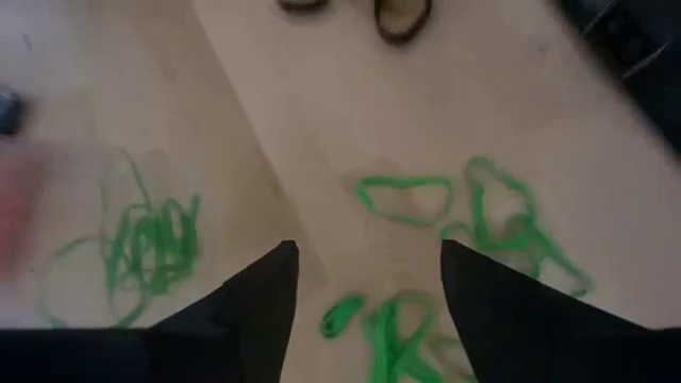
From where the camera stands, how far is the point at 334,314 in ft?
0.840

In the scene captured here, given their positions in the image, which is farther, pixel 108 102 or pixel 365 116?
pixel 108 102

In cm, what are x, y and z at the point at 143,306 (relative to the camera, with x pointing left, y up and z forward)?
(16.7, -9.4, 28.6)

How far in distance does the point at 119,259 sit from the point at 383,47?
0.943 ft

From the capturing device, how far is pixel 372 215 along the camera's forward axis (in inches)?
10.31

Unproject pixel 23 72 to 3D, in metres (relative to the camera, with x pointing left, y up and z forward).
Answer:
(0.323, 0.123, 0.346)

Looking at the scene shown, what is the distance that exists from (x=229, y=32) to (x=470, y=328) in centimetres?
31.6

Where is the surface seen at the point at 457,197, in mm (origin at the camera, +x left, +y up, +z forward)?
(-84, -2, 252)

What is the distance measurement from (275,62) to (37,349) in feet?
0.962

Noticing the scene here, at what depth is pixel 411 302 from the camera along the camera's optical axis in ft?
0.811

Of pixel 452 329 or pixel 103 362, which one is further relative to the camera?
pixel 452 329

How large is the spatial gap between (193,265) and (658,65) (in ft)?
1.158

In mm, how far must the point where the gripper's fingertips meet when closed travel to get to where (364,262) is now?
152

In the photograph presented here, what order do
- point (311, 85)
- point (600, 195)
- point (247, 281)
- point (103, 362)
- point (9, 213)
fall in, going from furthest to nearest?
point (9, 213)
point (311, 85)
point (600, 195)
point (247, 281)
point (103, 362)

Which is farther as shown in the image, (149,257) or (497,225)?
(149,257)

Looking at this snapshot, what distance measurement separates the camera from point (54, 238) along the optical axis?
1.021 feet

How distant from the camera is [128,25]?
0.331m

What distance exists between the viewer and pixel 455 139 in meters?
0.259

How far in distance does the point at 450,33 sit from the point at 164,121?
0.256 meters

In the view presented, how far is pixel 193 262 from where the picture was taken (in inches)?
11.15

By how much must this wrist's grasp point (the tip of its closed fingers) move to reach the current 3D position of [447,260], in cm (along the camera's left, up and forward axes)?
(-2.2, -0.1, -0.5)

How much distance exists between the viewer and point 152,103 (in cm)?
31.3

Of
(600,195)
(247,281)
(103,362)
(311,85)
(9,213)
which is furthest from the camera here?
(9,213)

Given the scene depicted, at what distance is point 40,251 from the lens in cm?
31.2

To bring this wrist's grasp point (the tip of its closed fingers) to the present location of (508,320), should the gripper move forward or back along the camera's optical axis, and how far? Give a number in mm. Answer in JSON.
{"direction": "back", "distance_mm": 38}

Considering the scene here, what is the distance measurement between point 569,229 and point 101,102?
1.347 ft

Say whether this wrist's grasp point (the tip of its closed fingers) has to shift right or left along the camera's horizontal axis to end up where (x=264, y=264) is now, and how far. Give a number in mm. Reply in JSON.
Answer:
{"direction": "left", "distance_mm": 30}
